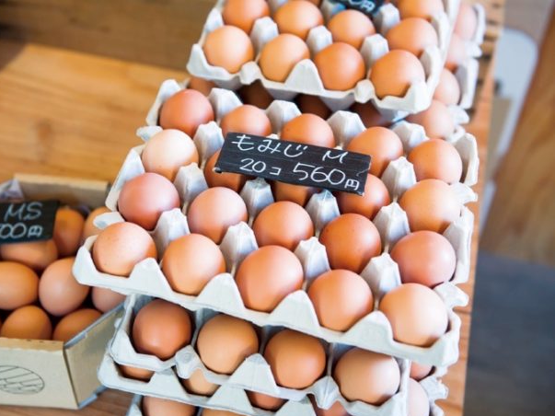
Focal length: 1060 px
Q1. What is the longest measurement of the small black price tag near (294, 162)?
A1. 102 mm

Q2. The egg near (415, 314) width?
A2. 43 mm

